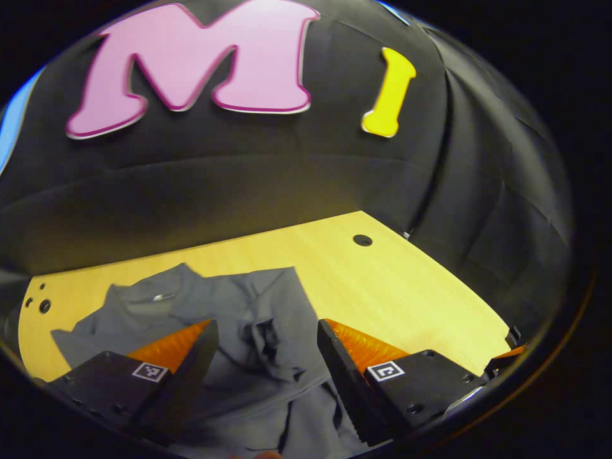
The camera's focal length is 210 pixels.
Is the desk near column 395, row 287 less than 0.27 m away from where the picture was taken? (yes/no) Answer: no
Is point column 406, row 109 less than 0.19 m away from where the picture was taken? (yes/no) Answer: no
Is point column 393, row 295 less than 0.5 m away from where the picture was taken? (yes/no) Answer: yes
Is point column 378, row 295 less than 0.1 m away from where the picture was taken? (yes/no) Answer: no
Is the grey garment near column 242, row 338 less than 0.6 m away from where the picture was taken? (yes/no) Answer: yes
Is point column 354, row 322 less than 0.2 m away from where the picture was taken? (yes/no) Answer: no
